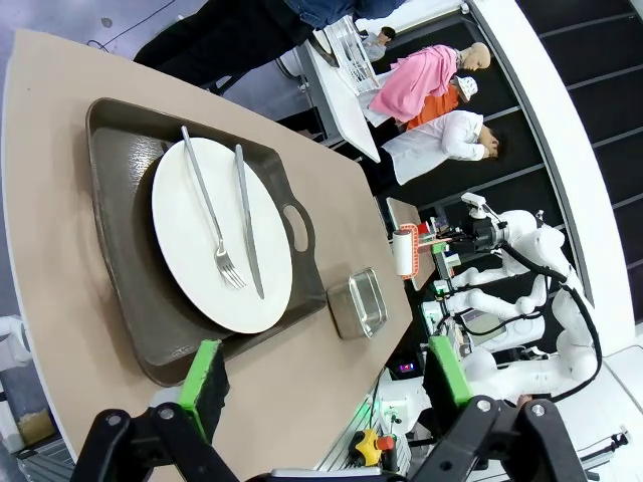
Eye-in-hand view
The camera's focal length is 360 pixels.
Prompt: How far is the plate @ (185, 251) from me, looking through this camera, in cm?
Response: Roughly 37.1 cm.

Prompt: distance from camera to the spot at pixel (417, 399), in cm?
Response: 106.3 cm or so.

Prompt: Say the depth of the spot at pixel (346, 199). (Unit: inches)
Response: Looks like 38.9 in.

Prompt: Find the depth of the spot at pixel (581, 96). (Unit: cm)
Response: The camera is 363.2 cm from the spot at pixel (581, 96).

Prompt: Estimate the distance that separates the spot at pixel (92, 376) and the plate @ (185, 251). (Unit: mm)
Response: 168 mm or so.

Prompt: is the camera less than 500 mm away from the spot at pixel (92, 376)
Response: Yes

